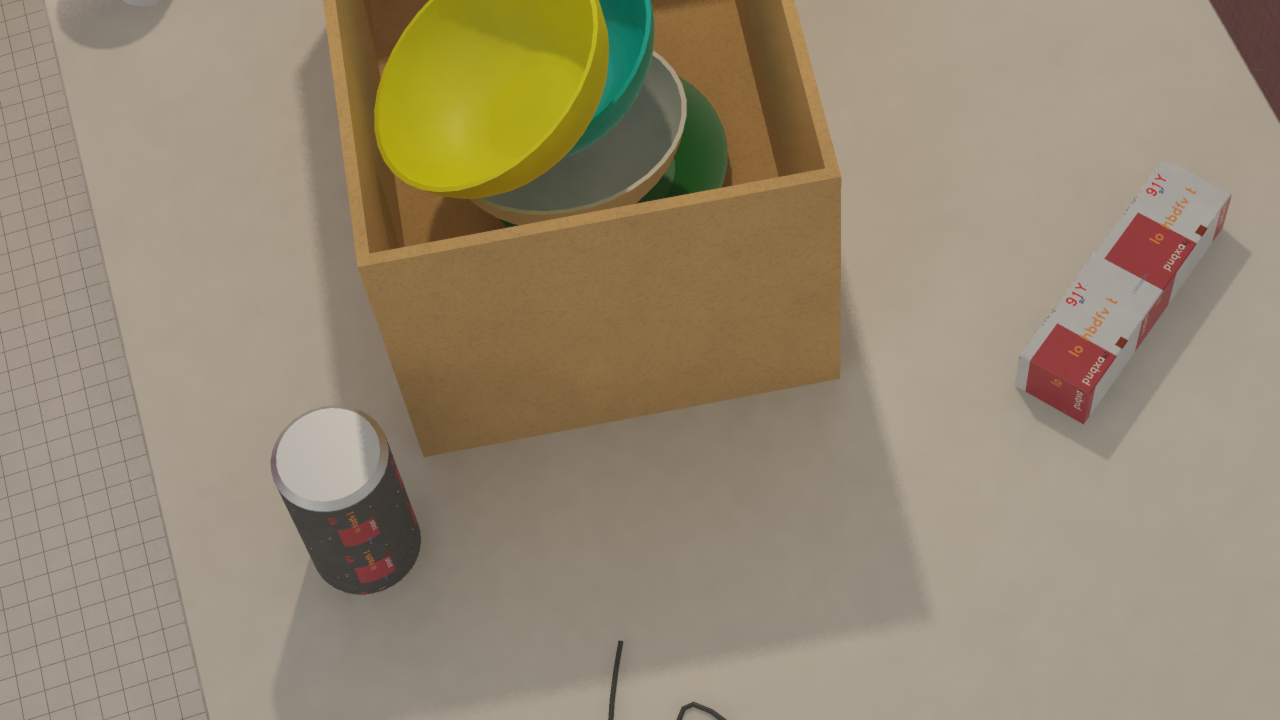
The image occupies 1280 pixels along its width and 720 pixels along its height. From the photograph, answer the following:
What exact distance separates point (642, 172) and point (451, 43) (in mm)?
145

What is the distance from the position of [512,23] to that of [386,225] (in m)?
0.142

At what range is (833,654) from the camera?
128.9 centimetres

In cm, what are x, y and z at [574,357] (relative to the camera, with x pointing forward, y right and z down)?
(130.0, -3.8, -0.1)

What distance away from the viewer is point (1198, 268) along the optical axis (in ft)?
4.584

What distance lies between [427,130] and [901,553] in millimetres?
375

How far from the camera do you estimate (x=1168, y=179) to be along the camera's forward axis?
4.543ft

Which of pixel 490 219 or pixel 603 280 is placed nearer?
pixel 603 280

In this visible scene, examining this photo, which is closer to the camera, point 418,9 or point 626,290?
point 626,290

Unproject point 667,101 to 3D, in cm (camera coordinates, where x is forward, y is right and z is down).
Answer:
(138.9, 1.7, -16.0)

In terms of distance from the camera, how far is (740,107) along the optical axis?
148.0 centimetres

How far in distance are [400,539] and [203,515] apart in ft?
0.474

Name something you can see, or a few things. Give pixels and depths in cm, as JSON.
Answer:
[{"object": "box", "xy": [1122, 291], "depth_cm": 134.8}]

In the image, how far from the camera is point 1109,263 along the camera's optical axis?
1.358 meters

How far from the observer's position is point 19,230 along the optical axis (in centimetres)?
246.1

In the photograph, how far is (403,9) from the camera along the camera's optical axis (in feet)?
5.061

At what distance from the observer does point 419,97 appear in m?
1.337
